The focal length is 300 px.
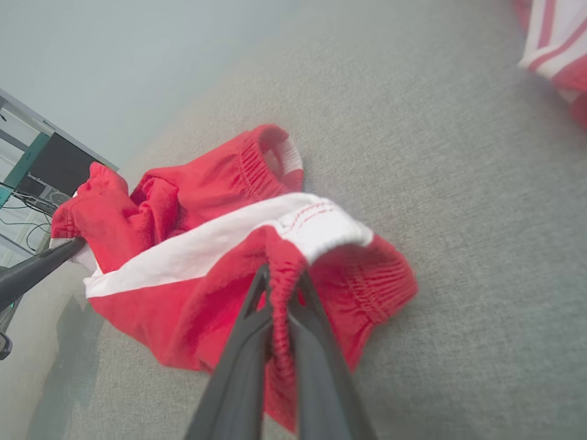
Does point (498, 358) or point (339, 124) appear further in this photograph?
point (339, 124)

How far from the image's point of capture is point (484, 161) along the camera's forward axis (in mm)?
124

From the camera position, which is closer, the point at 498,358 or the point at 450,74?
the point at 498,358

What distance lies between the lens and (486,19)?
0.157 meters

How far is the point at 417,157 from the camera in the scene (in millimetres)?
143

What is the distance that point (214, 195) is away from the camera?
17.7cm

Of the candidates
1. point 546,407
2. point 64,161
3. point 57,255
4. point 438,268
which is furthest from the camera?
point 64,161

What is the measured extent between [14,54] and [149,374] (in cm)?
80.9

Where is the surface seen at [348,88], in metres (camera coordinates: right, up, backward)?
(0.035, 0.084, -0.201)

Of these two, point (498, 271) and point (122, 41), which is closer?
point (498, 271)

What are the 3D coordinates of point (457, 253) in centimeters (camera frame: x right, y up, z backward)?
(6.1, -1.3, -11.4)

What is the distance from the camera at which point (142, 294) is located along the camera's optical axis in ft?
0.511

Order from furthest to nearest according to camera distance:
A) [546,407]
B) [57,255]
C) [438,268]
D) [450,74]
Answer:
[57,255], [450,74], [438,268], [546,407]

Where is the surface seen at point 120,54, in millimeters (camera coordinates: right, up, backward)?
(-387, 371, -671)

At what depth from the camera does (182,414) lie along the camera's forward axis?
0.555 feet

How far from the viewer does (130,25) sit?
0.636 metres

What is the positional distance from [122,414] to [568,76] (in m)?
0.315

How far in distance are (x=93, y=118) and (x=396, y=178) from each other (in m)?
0.876

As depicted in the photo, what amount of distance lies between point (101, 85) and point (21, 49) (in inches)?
6.47

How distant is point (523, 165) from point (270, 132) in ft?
0.384

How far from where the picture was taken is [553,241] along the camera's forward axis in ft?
0.322

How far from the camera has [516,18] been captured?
5.74 inches

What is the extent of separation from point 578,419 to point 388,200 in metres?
0.096
